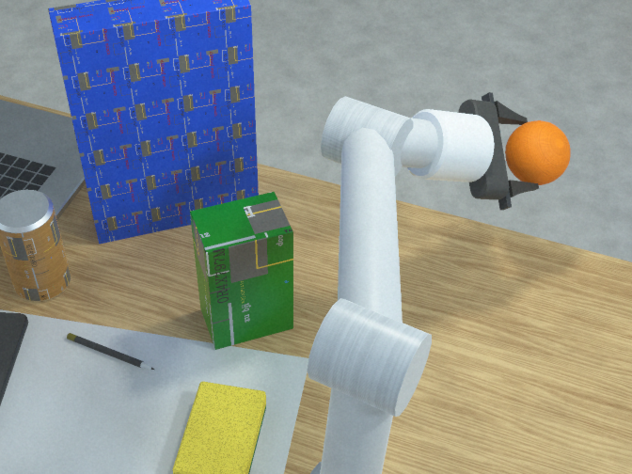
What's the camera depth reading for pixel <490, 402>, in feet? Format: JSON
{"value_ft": 3}

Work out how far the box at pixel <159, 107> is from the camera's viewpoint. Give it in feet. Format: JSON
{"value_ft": 3}

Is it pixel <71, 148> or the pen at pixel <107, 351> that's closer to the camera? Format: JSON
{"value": "pen at pixel <107, 351>"}

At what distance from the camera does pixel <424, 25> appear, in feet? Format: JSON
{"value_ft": 9}

